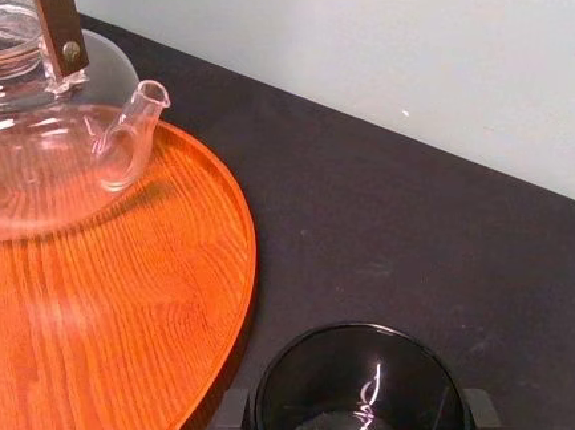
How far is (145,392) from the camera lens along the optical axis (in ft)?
0.741

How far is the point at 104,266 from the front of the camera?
0.286 meters

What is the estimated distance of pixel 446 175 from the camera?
0.356m

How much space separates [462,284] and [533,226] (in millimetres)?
76

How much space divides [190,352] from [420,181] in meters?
0.195

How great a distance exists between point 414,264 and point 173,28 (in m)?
0.351

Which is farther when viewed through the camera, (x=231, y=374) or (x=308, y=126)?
(x=308, y=126)

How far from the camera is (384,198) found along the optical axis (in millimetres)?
337

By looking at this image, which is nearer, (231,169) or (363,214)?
(363,214)

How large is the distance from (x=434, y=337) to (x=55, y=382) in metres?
0.174

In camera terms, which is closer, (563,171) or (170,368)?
(170,368)

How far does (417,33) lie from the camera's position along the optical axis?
0.358 m

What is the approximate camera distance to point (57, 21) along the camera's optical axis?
0.251m

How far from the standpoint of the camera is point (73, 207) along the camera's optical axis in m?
0.287

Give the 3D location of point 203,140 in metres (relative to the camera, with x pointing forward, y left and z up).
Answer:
(0.394, 0.060, 0.054)

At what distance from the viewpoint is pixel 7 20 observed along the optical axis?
282 mm

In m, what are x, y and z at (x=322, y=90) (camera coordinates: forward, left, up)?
(0.434, -0.029, 0.101)
